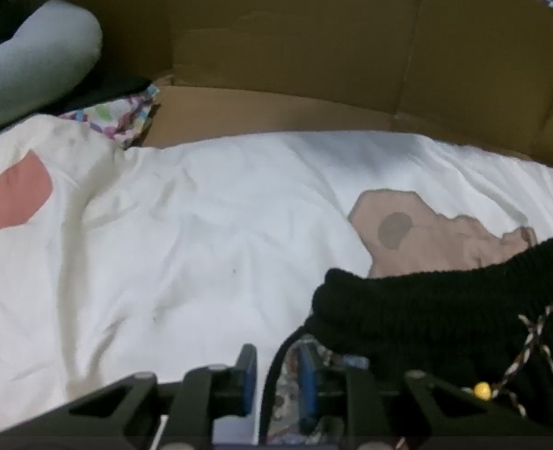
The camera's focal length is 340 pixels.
| 3D distance between the spot at pixel (396, 139) and the spot at pixel (457, 291) | 19cm |
| 3D distance between the spot at pixel (184, 125) and the spot at pixel (186, 432) | 35cm |
| 3D distance between the spot at pixel (251, 114) and the spot at pixel (179, 186) | 17cm |
| the spot at pixel (251, 114) depth from viewpoint | 38cm |
